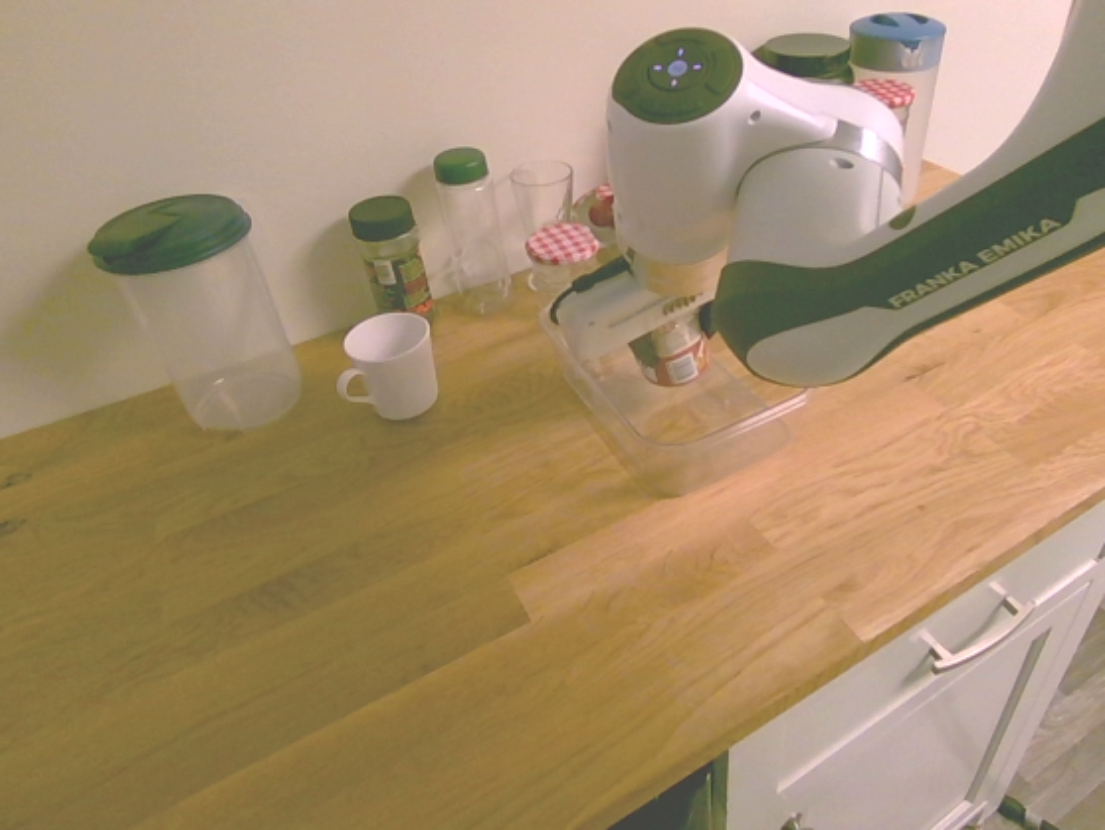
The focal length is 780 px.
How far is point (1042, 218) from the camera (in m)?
0.32
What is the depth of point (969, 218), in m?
0.33
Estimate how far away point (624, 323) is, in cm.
60.0
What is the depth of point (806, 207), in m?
0.42
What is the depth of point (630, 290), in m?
0.56
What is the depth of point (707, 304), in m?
0.68
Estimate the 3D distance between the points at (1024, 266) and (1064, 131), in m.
0.07
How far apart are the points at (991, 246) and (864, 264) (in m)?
0.06
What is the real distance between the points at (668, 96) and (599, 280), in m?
0.17
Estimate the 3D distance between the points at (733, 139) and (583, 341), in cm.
21.9
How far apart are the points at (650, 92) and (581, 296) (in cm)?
18.1
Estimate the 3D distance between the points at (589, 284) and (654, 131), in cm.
15.8
